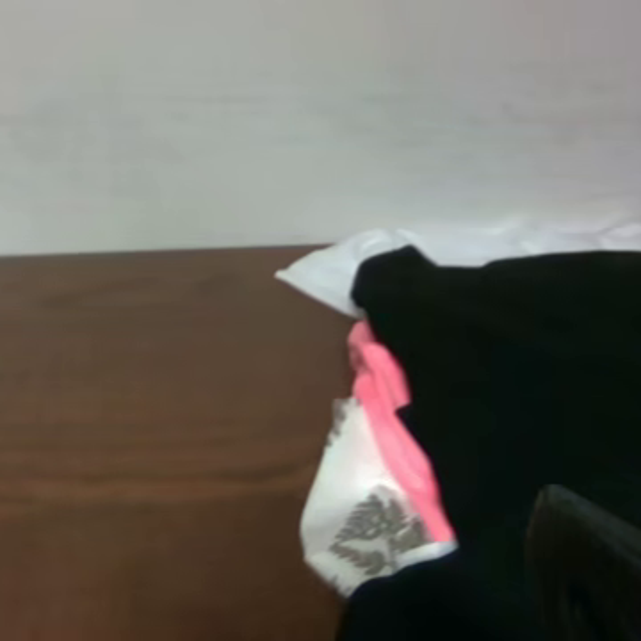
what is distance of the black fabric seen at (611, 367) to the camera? 34.8 cm
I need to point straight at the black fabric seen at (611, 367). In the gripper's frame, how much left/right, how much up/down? Right: 22.1 cm; down: 10.1 cm
